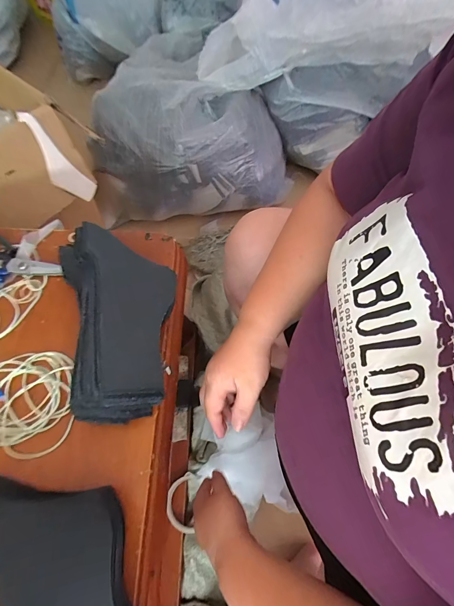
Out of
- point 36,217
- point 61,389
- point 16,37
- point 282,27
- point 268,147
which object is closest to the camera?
point 61,389

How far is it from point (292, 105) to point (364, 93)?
18.2 cm

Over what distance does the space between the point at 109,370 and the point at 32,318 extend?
0.152 m

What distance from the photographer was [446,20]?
53.1cm

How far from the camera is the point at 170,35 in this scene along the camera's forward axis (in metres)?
1.082

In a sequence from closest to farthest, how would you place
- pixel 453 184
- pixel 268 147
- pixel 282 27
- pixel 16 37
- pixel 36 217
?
pixel 453 184, pixel 36 217, pixel 282 27, pixel 268 147, pixel 16 37

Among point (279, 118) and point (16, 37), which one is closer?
point (279, 118)

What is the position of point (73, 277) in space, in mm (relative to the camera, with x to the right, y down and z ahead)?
(-192, -32, 399)

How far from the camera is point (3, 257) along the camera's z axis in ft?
1.421

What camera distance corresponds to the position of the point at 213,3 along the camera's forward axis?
1.030 meters

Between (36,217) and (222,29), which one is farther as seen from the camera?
(222,29)

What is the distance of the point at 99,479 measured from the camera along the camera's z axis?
31.8 cm

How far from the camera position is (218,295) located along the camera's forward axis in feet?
2.341

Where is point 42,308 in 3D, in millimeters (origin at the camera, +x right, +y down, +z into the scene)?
(-233, 7, 404)

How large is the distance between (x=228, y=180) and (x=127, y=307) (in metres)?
0.570

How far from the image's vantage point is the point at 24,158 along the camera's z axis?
583 millimetres

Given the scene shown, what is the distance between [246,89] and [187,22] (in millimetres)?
550

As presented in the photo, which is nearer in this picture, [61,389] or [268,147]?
[61,389]

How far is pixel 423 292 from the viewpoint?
0.641ft

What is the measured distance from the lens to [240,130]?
2.558ft

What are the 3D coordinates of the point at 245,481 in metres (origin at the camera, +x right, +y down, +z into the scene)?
(0.033, 0.314, 0.563)

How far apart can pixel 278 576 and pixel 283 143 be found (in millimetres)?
994

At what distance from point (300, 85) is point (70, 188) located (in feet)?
2.054
